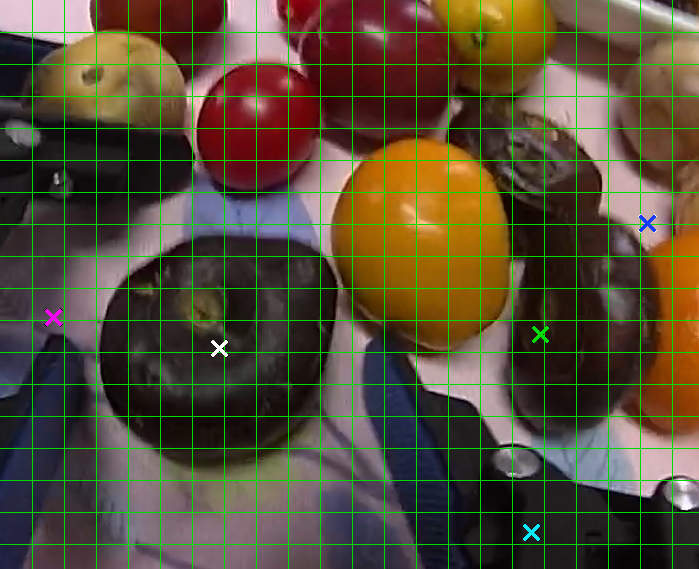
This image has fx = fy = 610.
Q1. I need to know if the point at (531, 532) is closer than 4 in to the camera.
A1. yes

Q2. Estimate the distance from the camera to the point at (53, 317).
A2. 4.9 in

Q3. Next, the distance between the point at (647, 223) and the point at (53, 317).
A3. 6.2 in

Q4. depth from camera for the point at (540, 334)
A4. 4.5 in

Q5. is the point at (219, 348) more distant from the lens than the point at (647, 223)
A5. no

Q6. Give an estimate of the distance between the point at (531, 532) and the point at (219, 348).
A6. 2.5 in

